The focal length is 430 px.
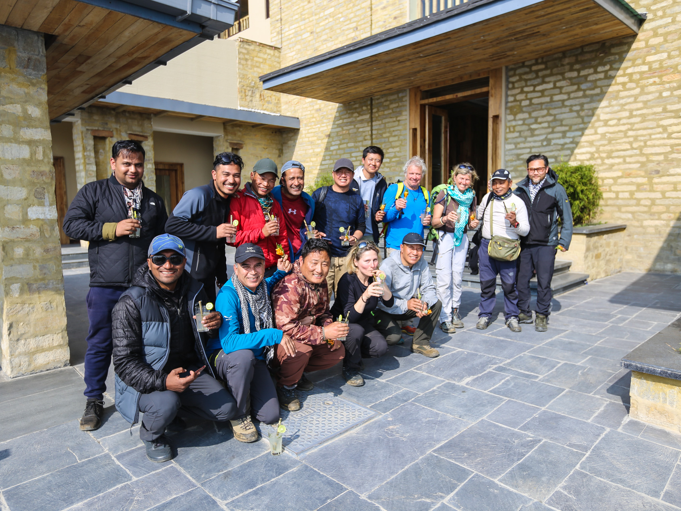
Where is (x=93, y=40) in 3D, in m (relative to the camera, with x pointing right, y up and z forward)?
(-2.24, 1.95, 3.90)

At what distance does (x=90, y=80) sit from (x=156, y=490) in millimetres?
4795

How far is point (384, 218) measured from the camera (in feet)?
14.5

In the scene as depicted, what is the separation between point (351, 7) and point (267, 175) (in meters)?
11.7

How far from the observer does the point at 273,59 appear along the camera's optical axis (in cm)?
1521

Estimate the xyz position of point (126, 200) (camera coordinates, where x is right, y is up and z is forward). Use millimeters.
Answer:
(-1526, 391, 3062)

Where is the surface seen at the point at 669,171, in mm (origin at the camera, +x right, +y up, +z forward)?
(5768, 1467, 7511)

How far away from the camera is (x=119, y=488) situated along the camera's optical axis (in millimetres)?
2165

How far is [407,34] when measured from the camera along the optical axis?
804cm

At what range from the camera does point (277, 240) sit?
3.45 metres

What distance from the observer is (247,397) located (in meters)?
2.65

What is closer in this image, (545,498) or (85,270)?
(545,498)

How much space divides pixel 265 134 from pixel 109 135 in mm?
5158

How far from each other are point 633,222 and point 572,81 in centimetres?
301

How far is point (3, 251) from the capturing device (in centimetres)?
354

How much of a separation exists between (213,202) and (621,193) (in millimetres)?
7949

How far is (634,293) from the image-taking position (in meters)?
6.54

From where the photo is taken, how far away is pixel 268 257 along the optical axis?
11.0 ft

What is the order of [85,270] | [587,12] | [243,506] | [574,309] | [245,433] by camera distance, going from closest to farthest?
[243,506] < [245,433] < [574,309] < [587,12] < [85,270]

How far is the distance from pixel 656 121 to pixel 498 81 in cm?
322

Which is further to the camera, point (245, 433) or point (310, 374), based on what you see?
point (310, 374)

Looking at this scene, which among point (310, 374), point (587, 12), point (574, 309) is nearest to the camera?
point (310, 374)
